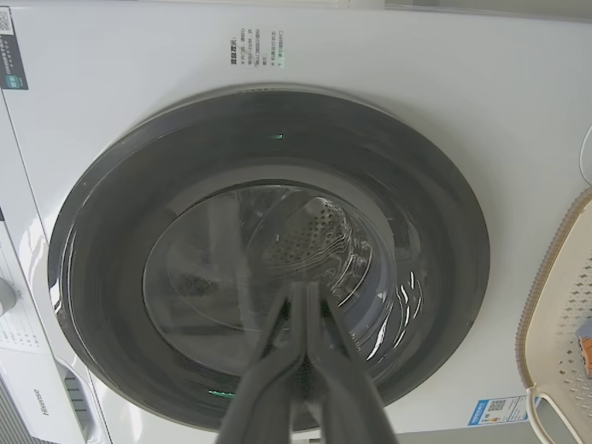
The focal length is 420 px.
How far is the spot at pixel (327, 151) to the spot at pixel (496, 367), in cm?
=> Around 43.6 cm.
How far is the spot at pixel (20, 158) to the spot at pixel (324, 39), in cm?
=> Around 30.9 cm.
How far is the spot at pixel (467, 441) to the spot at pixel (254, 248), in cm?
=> Around 76.9 cm.
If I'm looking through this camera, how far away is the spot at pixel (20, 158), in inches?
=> Its depth is about 16.0 in.
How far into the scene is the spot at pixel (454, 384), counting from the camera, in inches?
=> Estimated at 23.9 in.
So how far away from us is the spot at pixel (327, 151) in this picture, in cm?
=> 39.3 cm or so.
